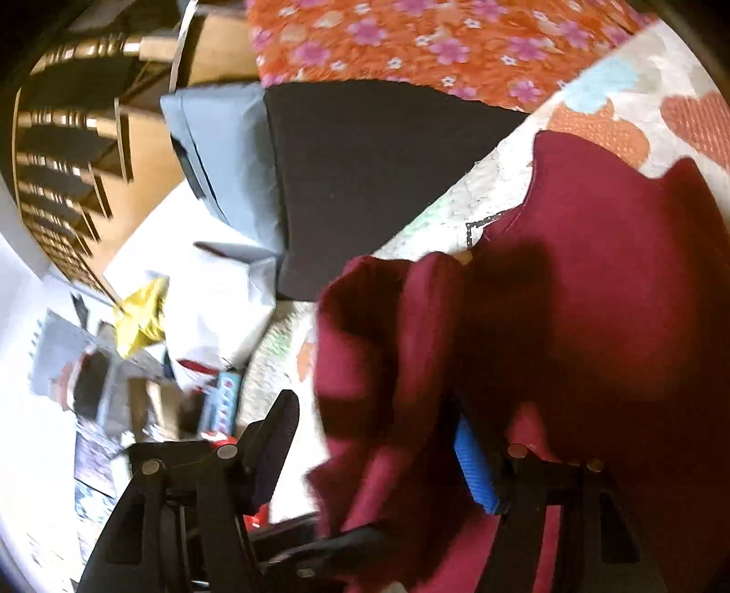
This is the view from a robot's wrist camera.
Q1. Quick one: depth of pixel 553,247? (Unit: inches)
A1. Roughly 5.1 inches from the viewpoint.

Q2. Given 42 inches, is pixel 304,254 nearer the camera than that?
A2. yes

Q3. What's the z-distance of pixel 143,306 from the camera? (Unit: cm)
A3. It's roughly 67.9 centimeters from the lens.

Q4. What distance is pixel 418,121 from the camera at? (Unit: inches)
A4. Depth: 9.3 inches.

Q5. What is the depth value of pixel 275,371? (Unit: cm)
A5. Around 71.5 centimeters.

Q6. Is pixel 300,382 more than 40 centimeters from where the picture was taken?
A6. yes

